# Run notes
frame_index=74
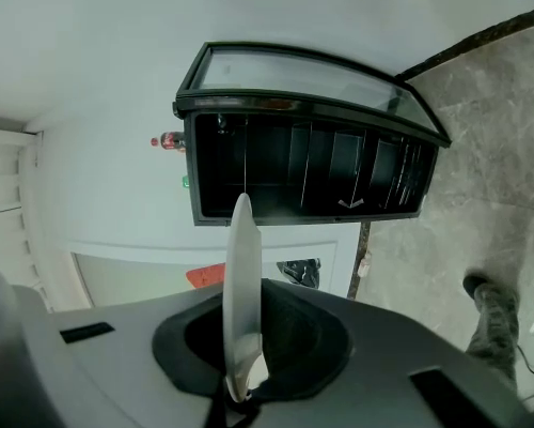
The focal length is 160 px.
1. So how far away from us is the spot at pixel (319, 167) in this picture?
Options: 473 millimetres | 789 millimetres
789 millimetres
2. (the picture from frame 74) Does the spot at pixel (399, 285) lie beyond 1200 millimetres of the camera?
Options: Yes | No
No
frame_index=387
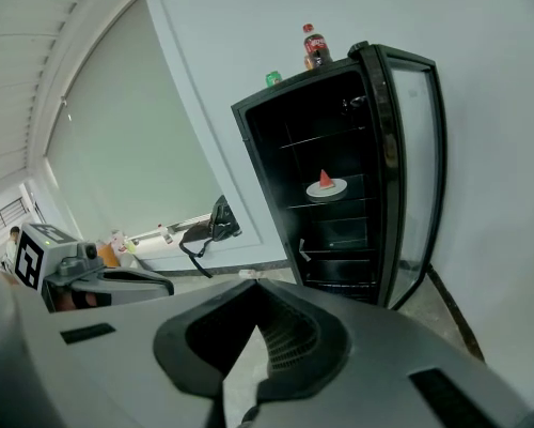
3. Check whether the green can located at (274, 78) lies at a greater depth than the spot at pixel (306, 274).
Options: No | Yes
No
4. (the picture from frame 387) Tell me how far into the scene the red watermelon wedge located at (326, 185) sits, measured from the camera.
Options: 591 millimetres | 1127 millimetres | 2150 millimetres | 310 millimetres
591 millimetres
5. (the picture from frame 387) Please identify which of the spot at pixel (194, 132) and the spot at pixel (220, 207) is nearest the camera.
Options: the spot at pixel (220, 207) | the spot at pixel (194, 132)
the spot at pixel (194, 132)
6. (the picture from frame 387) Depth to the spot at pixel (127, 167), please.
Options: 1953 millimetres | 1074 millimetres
1074 millimetres
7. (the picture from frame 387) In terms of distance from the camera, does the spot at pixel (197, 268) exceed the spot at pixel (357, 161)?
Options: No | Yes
Yes
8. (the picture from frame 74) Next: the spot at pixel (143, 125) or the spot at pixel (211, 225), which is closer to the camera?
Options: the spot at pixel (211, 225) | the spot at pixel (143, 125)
the spot at pixel (211, 225)
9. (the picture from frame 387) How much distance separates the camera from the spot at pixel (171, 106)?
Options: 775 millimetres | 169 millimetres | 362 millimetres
775 millimetres
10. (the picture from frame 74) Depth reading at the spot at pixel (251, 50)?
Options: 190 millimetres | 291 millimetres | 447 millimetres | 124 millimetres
447 millimetres
